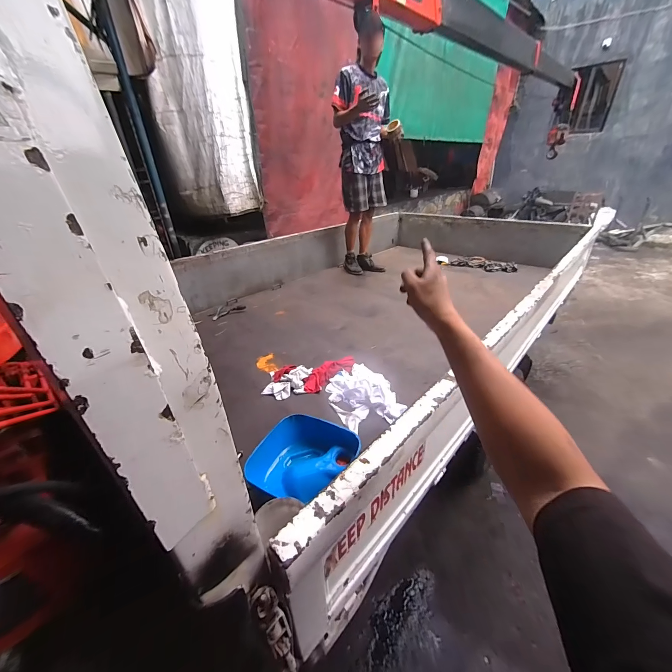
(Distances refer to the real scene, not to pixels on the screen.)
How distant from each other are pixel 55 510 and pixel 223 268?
1.771 m

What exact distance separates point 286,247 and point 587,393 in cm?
246.0

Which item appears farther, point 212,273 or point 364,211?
point 364,211

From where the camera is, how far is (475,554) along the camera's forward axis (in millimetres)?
1330

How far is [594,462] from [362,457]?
2.093 metres

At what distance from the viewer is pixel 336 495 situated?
47.9 centimetres

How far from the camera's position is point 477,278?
236.1 cm

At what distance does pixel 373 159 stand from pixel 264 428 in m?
2.087

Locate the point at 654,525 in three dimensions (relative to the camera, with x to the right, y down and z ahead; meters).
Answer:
(1.605, 0.956, 1.506)

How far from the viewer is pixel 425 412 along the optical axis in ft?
2.102

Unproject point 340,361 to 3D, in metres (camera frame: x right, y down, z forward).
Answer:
(0.021, 0.121, 1.416)

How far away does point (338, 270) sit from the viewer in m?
2.679

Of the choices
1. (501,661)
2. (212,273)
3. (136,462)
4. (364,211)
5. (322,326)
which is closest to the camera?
(136,462)

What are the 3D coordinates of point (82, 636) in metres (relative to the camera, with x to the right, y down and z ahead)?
(-0.528, 0.624, 0.622)

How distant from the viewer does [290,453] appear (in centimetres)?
94.1

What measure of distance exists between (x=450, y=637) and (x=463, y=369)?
1.387 metres

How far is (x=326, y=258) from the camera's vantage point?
2.742 m

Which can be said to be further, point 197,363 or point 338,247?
point 338,247

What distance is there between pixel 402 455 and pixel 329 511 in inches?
7.48

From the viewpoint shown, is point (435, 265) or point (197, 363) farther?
point (435, 265)

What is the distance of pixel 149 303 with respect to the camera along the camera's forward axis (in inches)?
8.75

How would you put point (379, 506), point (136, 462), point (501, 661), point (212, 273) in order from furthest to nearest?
point (212, 273) → point (501, 661) → point (379, 506) → point (136, 462)

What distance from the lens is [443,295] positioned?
1.517 ft
